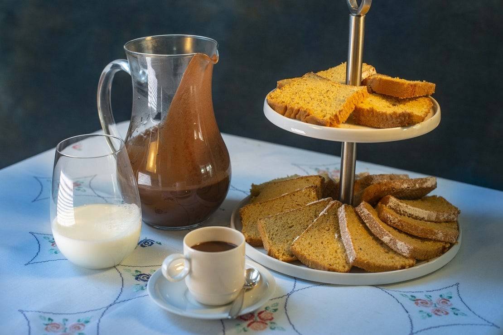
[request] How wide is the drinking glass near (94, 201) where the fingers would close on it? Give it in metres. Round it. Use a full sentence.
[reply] The width across the drinking glass near (94, 201) works out to 0.09 m.
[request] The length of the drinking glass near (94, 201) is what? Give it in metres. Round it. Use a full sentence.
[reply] The span of the drinking glass near (94, 201) along its longest direction is 0.14 m.
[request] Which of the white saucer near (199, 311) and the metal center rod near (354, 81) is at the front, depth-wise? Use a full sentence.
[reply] Comparing the white saucer near (199, 311) with the metal center rod near (354, 81), the nearer to the camera is the white saucer.
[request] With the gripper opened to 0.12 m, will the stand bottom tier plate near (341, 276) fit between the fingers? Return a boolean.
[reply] False
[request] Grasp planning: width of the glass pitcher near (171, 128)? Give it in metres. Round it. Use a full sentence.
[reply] The real-world width of the glass pitcher near (171, 128) is close to 0.12 m.
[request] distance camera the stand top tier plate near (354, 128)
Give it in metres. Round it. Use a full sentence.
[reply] The stand top tier plate near (354, 128) appears at a camera distance of 0.90 m.
